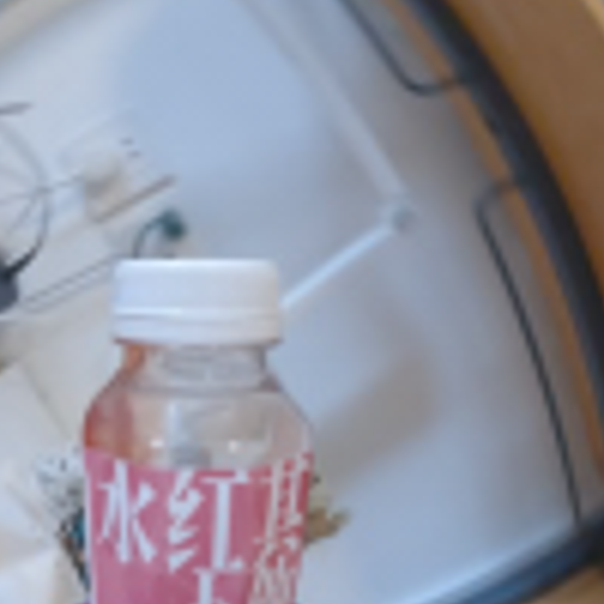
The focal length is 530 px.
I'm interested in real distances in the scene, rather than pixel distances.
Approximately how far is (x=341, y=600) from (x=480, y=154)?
0.465 meters

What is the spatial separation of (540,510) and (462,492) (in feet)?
0.342

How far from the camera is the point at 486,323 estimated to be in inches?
19.13

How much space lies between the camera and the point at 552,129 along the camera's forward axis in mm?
325

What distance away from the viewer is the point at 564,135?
314 mm

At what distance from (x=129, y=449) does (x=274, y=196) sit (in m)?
0.401

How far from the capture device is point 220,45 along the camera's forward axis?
0.462 meters

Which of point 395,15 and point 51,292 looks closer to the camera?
point 395,15

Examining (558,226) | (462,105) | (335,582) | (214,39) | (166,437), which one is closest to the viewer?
(166,437)

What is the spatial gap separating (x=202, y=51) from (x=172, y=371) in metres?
0.451

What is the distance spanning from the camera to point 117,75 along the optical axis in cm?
45.9

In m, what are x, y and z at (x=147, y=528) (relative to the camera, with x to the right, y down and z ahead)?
(-0.027, 0.041, 0.086)

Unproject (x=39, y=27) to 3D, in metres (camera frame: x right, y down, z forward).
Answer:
(-0.251, -0.306, 0.454)

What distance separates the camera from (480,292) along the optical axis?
0.484m

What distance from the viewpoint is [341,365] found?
0.482 meters

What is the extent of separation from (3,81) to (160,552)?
1.776ft

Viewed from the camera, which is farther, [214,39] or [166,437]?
[214,39]

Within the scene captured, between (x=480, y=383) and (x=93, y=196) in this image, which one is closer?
(x=93, y=196)

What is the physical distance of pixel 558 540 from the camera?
1.580 ft

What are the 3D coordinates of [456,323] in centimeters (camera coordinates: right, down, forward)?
(14.6, 1.5, 48.5)

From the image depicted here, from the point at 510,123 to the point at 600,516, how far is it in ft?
1.352

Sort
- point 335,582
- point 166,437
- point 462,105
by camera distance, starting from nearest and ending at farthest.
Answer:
1. point 166,437
2. point 462,105
3. point 335,582

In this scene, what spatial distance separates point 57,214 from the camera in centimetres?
46.1
